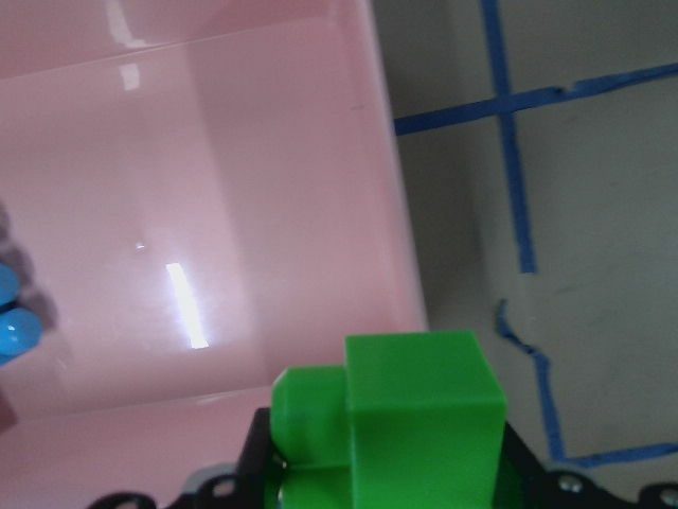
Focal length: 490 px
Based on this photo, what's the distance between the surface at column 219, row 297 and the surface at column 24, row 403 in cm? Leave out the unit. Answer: 16
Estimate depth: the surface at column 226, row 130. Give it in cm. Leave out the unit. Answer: 30
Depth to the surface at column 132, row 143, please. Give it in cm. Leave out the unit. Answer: 30
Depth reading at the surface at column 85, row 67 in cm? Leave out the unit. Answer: 30
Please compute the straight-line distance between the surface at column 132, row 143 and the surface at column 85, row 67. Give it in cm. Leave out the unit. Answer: 5
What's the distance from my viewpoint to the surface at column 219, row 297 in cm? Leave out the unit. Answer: 32
